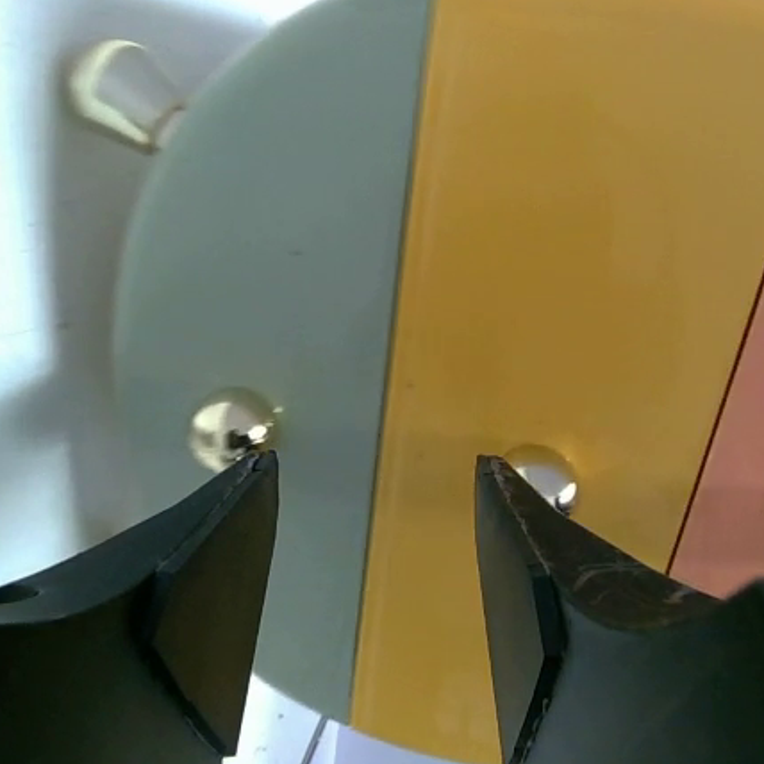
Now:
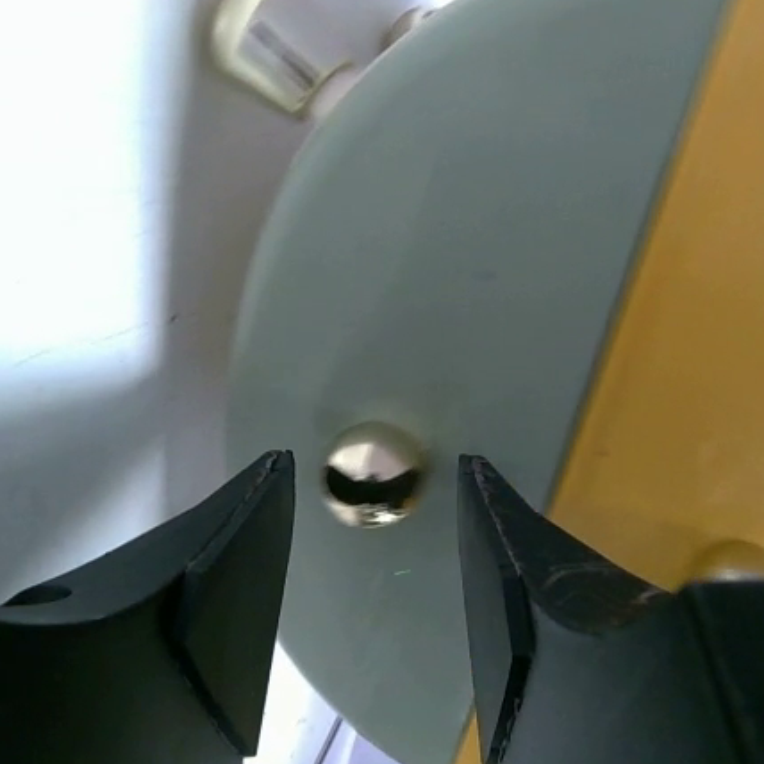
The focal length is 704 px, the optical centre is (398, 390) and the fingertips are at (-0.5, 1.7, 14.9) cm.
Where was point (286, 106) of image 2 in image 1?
[137, 140]
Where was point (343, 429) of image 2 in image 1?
[204, 396]
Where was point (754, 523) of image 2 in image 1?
[537, 428]
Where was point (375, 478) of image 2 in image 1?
[234, 432]
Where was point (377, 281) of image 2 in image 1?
[213, 266]
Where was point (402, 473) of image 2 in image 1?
[256, 425]
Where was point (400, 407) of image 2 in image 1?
[247, 371]
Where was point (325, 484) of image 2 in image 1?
[193, 440]
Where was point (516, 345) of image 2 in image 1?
[328, 305]
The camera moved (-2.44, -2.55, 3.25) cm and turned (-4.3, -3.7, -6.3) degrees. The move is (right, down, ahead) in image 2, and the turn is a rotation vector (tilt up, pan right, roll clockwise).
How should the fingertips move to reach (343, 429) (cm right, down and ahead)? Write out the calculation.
Match in image 1: (204, 396)
Lens distortion: small
With the camera's turn undone = (204, 396) rotated by (4.3, 3.7, 6.3) degrees = (255, 325)
Disparity in y = 325 - 429 = -104 px
Pixels from centre = 325 - 390 = -65 px
Depth = (focal length * move down - pixels from centre * move ahead) / disparity = (704 * (-2.55) - (-65) * 3.25) / (-104) = (-1795.2 - (-211.25)) / (-104) = -1583.95 / (-104) = 15.2 cm
Right of the camera = (x - centre x) * depth / focal length = (343 - 398) * 15.2 / 704 = -1.2 cm
Down from the camera = (y - centre y) * depth / focal length = (429 - 390) * 15.2 / 704 = 0.8 cm
Offset = (right, down, depth) - fingertips = (-1.2, 0.8, 15.2) - (-0.5, 1.7, 14.9) = (-0.7, -0.9, 0.3) cm
Between the fingers? maybe
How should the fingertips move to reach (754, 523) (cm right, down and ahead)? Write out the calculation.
Match in image 1: (537, 428)
Lens distortion: small
With the camera's turn undone = (537, 428) rotated by (4.3, 3.7, 6.3) degrees = (582, 393)
Disparity in x = 582 - 754 = -172 px
Pixels from centre = 582 - 398 = 184 px
Depth = (focal length * move right - pixels from centre * move ahead) / disparity = (704 * (-2.44) - 184 * 3.25) / (-172) = (-1717.76 - 598) / (-172) = -2315.76 / (-172) = 13.5 cm
Right of the camera = (x - centre x) * depth / focal length = (754 - 398) * 13.5 / 704 = 6.8 cm
Down from the camera = (y - centre y) * depth / focal length = (523 - 390) * 13.5 / 704 = 2.6 cm
Offset = (right, down, depth) - fingertips = (6.8, 2.6, 13.5) - (-0.5, 1.7, 14.9) = (7.3, 0.9, -1.4) cm
Between the fingers? no
